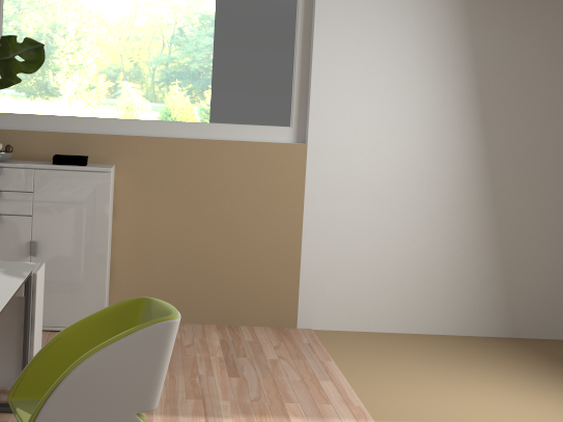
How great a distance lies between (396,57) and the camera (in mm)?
6417

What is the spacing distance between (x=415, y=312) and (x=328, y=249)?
0.77 metres

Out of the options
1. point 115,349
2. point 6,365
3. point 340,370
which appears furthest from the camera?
point 340,370

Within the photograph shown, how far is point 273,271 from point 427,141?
1.42 metres

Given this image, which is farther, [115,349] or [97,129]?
[97,129]

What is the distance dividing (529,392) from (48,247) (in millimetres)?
3062

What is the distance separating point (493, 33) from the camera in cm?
649

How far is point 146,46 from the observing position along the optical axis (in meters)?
6.29

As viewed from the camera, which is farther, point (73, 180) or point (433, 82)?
point (433, 82)

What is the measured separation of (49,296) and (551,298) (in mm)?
3534

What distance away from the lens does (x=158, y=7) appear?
6267 millimetres

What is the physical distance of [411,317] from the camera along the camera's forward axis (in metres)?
6.65

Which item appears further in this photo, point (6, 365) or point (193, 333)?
point (193, 333)

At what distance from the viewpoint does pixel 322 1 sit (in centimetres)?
631

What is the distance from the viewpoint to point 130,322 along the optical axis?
3432 millimetres

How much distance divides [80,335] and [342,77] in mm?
3543

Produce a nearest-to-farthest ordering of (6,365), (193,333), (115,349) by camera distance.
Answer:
(115,349)
(6,365)
(193,333)

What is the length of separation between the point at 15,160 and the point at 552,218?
3.80 meters

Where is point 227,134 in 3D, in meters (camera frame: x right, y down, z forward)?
(-0.38, -0.54, 6.41)

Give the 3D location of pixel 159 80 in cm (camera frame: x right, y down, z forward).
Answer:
(-86, -92, 633)

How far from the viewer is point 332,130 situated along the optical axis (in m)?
6.41

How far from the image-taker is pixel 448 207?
6596 millimetres

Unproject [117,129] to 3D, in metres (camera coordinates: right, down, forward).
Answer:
(-1.15, -0.57, 6.31)
